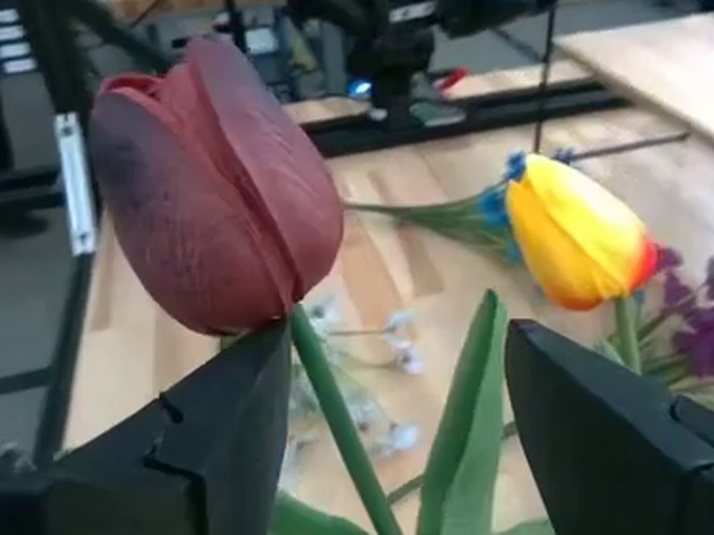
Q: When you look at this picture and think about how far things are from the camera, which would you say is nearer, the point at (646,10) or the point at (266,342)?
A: the point at (266,342)
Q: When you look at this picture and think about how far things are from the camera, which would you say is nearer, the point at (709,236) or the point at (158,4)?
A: the point at (709,236)
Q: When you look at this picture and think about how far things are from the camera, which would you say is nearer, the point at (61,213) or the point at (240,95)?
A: the point at (240,95)
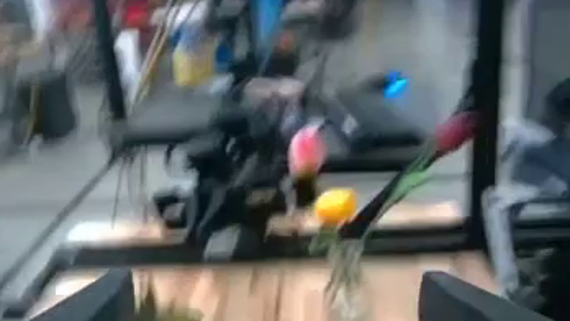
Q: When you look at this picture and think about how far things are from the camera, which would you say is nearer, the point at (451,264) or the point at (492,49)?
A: the point at (492,49)
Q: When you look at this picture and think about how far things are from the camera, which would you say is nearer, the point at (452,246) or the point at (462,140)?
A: the point at (462,140)
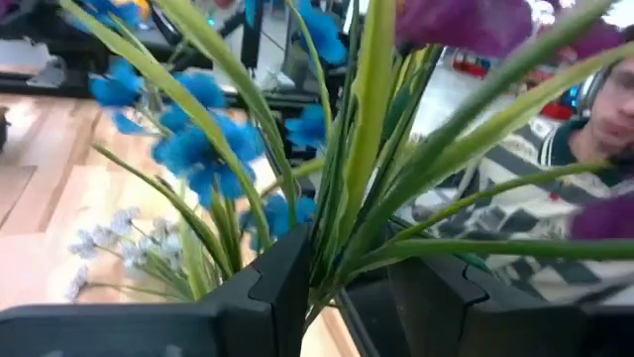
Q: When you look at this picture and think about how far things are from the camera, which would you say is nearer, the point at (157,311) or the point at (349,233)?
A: the point at (157,311)
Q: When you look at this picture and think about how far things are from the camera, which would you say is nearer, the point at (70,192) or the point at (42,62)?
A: the point at (70,192)
